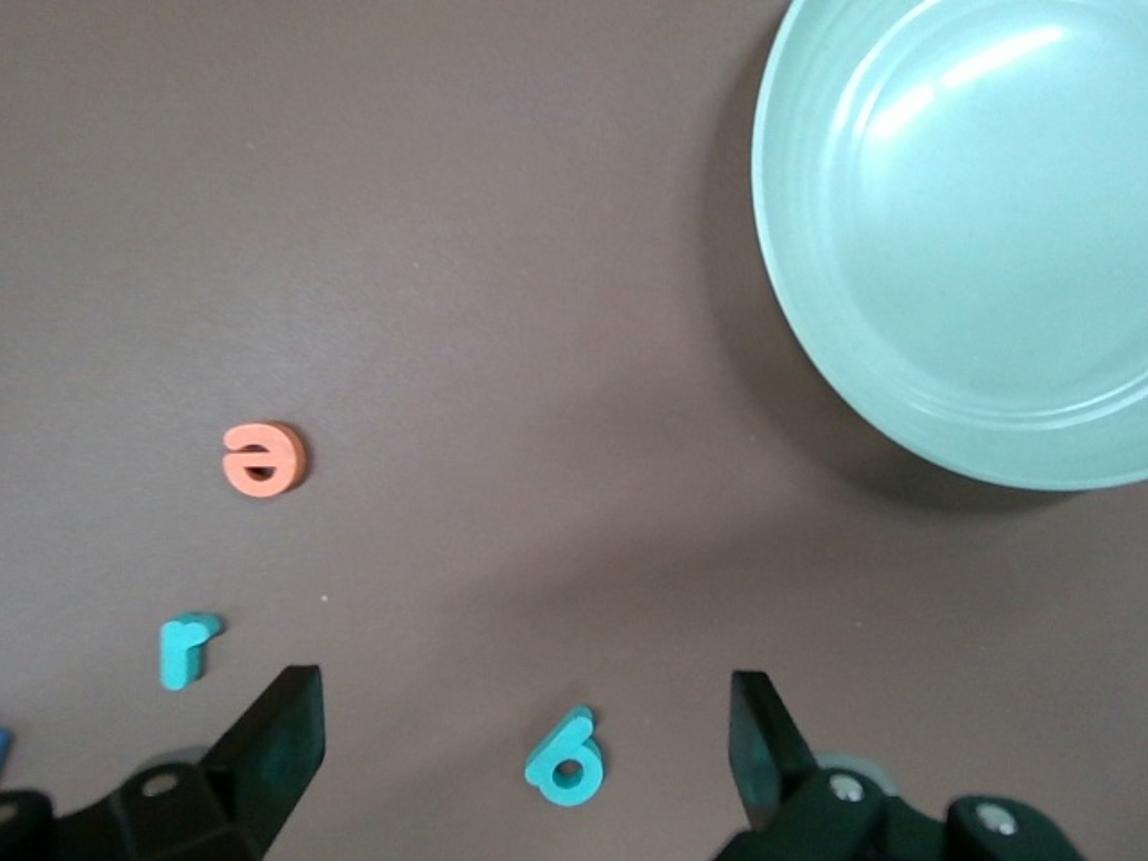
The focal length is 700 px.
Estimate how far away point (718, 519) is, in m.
0.243
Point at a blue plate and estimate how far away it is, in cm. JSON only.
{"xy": [951, 147], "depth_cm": 22.6}
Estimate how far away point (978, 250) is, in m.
0.229
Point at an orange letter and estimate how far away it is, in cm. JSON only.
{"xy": [264, 465], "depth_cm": 23.4}
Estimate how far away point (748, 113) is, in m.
0.230
